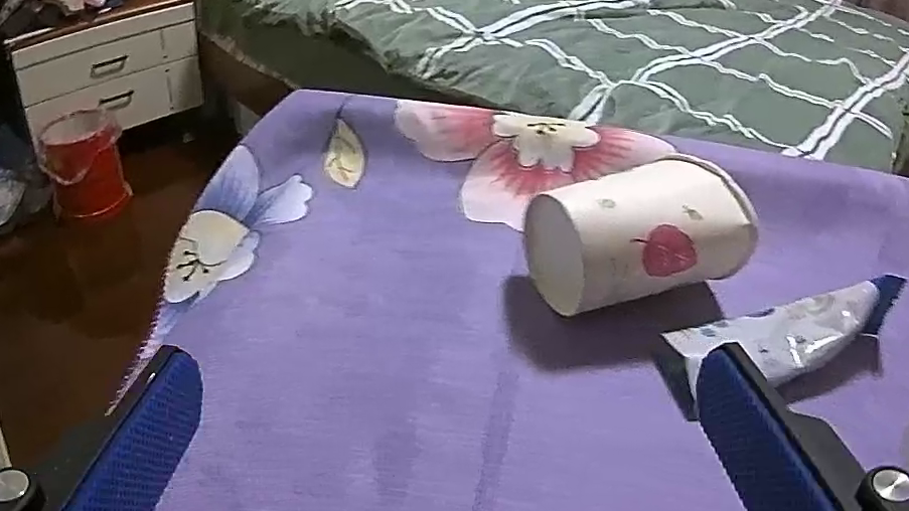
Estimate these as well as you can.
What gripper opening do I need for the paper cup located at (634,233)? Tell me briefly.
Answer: The span of the paper cup located at (634,233) from edge to edge is 53 millimeters.
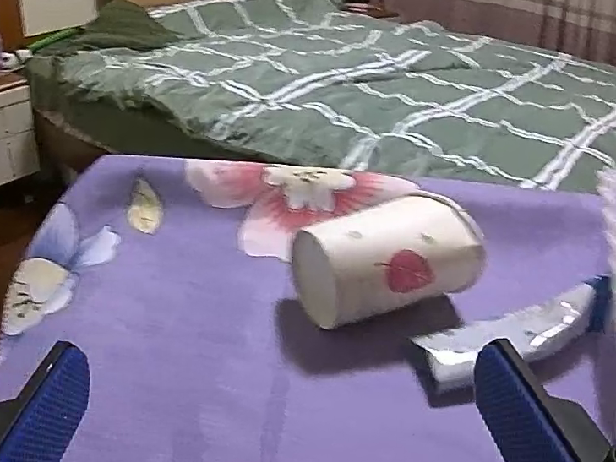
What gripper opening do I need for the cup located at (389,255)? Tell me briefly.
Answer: The span of the cup located at (389,255) from edge to edge is 53 millimeters.
